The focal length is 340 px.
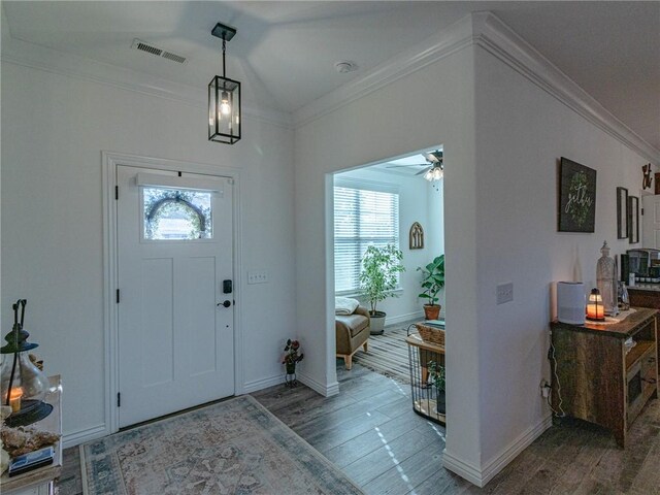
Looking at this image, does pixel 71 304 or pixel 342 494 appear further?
pixel 71 304

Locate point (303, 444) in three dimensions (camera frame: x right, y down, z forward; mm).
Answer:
(-194, 1460, 2523)

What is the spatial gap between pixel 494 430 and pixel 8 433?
8.06 feet

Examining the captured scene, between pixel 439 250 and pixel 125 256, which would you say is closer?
pixel 125 256

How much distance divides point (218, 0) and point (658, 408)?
4.69 meters

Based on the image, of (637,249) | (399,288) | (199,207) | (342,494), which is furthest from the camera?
(399,288)

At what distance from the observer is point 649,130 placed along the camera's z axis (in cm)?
415

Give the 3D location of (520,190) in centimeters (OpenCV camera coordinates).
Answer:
(137, -41, 246)

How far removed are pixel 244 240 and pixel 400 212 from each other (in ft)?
12.1

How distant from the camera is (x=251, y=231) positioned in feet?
11.3

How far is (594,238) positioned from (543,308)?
140 cm

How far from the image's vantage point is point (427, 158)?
439 centimetres

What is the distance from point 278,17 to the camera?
209 cm

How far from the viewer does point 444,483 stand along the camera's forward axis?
6.97 feet

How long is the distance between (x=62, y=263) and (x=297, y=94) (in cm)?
237

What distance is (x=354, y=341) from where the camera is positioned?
414cm

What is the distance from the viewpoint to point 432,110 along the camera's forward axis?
235 centimetres

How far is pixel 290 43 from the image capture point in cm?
238

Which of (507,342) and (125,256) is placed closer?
(507,342)

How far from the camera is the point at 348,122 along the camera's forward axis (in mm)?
3078

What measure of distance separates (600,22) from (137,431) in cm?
433

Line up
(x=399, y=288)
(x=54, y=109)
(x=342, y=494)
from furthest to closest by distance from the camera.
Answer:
1. (x=399, y=288)
2. (x=54, y=109)
3. (x=342, y=494)

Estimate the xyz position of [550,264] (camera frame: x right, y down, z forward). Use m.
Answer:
(1.81, 0.14, 2.81)
